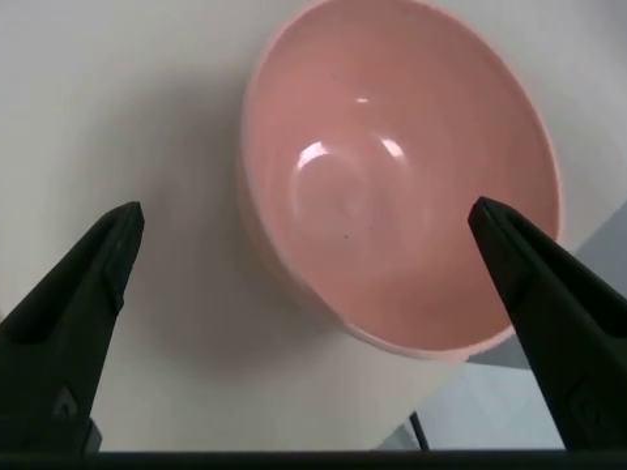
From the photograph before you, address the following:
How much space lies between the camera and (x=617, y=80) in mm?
353

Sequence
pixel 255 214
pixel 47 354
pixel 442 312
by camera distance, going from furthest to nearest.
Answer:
pixel 442 312
pixel 255 214
pixel 47 354

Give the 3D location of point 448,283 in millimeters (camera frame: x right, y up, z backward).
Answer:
(61, -23, -199)

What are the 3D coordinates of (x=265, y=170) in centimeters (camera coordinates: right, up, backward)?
(-2.2, 2.9, -19.2)

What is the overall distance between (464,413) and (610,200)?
3.329ft

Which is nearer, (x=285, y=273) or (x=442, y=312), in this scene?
(x=285, y=273)

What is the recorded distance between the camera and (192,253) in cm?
18.9

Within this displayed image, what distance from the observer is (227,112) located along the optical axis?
0.694ft

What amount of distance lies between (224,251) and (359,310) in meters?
0.067

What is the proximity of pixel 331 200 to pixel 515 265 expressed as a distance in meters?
0.118

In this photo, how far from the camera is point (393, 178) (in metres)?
0.222

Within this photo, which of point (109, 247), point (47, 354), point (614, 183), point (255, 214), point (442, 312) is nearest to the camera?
point (47, 354)

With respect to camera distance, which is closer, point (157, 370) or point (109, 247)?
point (109, 247)

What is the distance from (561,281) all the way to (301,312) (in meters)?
0.129

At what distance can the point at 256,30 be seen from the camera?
22.6 centimetres

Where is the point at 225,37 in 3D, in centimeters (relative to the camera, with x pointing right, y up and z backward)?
(-4.6, 10.2, -21.7)

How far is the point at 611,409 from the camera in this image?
7.7 cm

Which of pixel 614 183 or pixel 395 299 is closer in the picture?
pixel 395 299

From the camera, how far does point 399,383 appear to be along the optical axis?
223 mm

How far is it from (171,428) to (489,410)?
1.255 meters

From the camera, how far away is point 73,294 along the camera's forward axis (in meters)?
0.085

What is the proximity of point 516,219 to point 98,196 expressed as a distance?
16.0 cm

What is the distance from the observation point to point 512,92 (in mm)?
192
